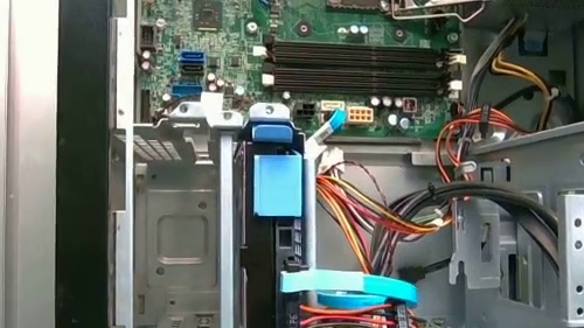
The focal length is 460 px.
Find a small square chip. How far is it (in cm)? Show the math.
Position in the image: (207, 11)
Edge pixels: (207, 0), (207, 30)
Size in the image = 30 - 0 = 30 px
True size ≈ 2.3 cm
Depth = focal length * true size / size in the image = 460 * 2.3 / 30 = 35.3 cm
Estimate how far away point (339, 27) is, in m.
0.350
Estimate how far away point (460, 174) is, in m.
0.332
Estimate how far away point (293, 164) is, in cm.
19.8
